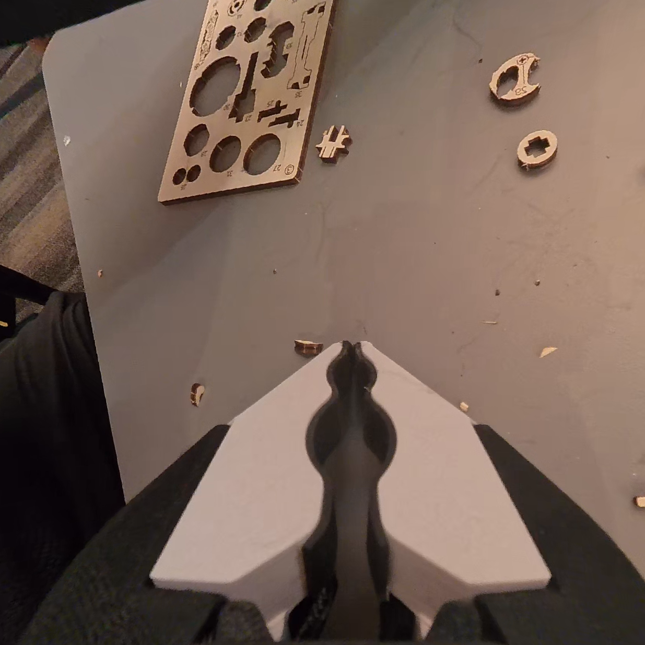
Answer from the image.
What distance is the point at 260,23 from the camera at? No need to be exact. 25cm
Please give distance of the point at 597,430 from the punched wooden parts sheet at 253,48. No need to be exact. 24cm
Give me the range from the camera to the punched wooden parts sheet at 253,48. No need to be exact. 25cm
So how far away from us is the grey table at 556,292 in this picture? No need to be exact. 13cm
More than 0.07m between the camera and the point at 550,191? yes
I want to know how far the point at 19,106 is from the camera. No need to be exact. 233cm
